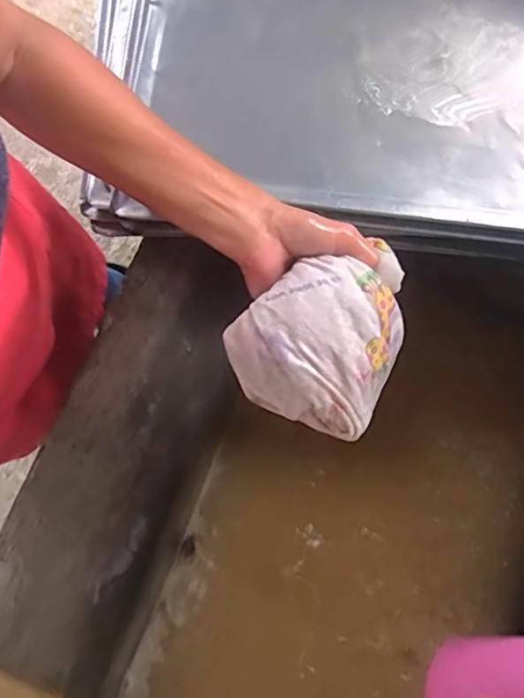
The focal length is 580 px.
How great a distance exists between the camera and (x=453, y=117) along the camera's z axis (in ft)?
1.547

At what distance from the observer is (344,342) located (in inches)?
14.18

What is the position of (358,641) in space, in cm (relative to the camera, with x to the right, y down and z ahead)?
(11.7, 33.6, 73.2)

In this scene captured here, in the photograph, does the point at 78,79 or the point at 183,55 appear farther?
the point at 183,55

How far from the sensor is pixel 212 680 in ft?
2.440

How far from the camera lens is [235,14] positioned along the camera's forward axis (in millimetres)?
494

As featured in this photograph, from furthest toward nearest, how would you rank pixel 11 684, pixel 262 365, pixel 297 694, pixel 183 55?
pixel 297 694 > pixel 11 684 > pixel 183 55 > pixel 262 365

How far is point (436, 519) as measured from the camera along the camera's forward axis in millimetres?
739

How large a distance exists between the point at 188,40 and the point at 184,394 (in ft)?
1.066

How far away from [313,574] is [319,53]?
584mm

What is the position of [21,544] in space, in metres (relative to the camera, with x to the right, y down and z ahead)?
(-0.217, 0.174, 0.588)

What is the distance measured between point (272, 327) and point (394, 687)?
0.556m

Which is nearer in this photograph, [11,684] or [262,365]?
[262,365]

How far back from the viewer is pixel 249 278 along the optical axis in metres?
0.401

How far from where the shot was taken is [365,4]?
1.592ft

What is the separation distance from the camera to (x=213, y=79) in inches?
19.02

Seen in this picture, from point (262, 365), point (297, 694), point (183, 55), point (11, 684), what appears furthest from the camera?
point (297, 694)

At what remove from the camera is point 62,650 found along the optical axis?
0.579m

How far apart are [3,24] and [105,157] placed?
0.096m

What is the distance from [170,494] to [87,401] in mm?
119

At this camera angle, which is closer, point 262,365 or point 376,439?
point 262,365

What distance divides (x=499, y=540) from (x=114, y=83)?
2.184 feet

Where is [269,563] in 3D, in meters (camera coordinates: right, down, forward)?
(0.012, 0.250, 0.739)
